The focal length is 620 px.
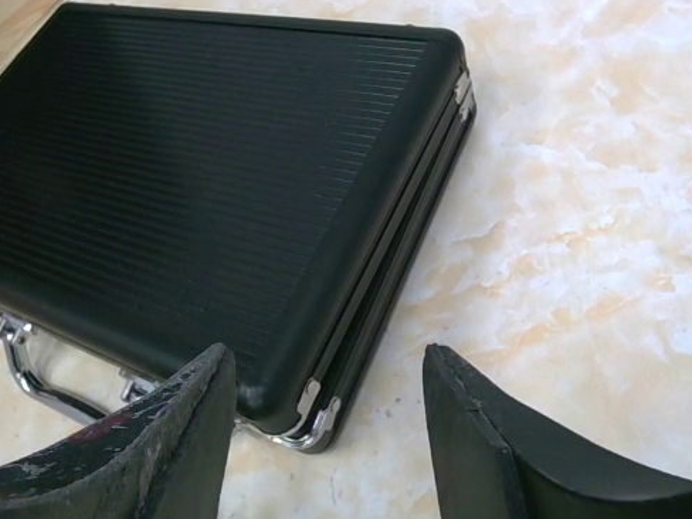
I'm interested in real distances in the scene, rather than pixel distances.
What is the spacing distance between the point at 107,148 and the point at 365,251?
0.528ft

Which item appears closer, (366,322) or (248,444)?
(366,322)

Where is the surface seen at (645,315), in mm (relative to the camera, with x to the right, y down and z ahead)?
(133, 25, 269)

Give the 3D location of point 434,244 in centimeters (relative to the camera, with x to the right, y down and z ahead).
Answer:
(4.6, -0.8, 31.9)

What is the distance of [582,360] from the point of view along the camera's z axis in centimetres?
26.9

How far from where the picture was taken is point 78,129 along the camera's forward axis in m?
0.342

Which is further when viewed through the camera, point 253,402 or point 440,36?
point 440,36

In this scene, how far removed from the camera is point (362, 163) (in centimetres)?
26.6

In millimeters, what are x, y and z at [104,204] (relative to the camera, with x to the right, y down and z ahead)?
(-120, -27, 304)

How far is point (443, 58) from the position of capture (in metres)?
0.289

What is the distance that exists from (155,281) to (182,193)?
4.7cm

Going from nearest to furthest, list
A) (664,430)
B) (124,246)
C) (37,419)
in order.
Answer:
(664,430) < (124,246) < (37,419)

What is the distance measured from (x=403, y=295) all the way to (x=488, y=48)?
16.5 centimetres

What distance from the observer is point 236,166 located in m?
0.289

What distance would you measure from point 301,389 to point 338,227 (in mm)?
67

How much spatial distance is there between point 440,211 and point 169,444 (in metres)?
0.253

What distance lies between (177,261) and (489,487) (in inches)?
8.31

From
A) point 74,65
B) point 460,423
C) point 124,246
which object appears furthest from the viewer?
point 74,65

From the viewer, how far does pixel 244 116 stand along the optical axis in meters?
0.305

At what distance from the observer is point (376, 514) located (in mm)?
267

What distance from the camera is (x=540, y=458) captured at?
79mm

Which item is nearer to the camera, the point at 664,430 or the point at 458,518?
the point at 458,518

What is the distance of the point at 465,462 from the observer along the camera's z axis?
0.099m
